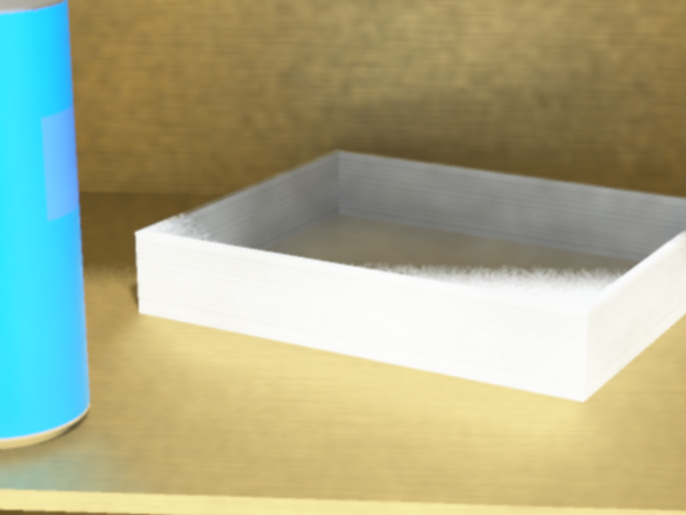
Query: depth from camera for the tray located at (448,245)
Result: 68.8 cm.
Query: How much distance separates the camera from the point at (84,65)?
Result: 76.2 cm.
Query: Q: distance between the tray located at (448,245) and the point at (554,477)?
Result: 21.7 cm.
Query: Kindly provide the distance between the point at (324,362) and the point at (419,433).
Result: 6.7 cm.
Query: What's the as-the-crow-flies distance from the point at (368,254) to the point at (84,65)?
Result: 17.4 cm.
